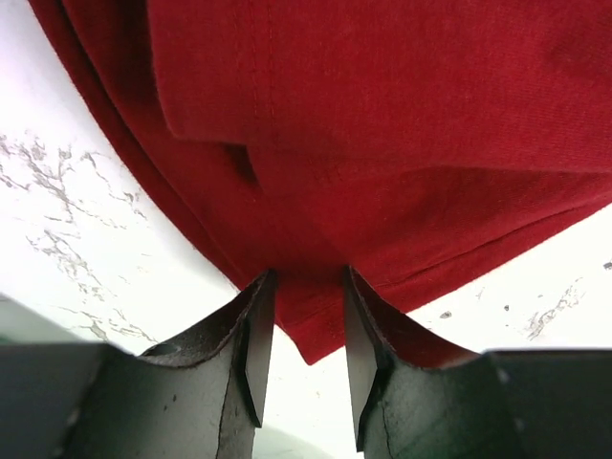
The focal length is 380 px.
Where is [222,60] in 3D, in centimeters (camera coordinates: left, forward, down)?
(1.9, 8.0, -3.6)

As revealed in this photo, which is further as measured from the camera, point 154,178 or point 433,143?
point 154,178

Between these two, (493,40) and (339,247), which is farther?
(339,247)

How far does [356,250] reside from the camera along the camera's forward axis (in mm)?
145

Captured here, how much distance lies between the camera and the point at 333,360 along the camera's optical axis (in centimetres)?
18.4

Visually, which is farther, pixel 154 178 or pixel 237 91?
pixel 154 178

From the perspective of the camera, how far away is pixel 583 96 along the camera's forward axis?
3.44 inches

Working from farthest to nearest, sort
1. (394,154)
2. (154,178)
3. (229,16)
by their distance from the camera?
(154,178)
(394,154)
(229,16)

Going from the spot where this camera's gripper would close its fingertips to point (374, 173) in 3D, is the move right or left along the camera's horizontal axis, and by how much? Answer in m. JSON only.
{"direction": "right", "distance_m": 0.022}

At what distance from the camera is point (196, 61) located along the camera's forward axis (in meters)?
0.079

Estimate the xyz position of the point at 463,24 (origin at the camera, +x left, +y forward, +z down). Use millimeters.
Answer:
(-32, 79, -44)

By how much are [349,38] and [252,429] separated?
96mm

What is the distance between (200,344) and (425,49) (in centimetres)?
7.9

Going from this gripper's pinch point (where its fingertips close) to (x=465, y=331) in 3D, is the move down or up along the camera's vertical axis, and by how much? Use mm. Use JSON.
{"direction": "down", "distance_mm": 29}

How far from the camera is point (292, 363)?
0.184 meters

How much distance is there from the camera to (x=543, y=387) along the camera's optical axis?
0.032 m

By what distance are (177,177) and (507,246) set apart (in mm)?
126

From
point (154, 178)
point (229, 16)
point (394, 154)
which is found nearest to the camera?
point (229, 16)

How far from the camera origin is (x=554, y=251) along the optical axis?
0.496 ft

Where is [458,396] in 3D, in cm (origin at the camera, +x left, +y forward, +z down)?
(-1.6, 4.1, 1.8)

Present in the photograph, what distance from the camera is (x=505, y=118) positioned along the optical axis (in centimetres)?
8.9

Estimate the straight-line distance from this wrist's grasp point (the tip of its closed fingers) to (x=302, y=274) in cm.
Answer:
0.4

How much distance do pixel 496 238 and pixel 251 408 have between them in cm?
11.0

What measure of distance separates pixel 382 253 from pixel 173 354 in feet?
0.312

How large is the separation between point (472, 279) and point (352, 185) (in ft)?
0.223

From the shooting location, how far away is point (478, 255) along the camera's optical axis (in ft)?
0.492

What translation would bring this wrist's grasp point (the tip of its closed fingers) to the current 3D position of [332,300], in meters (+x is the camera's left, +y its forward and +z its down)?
(-0.011, 0.012, 0.011)
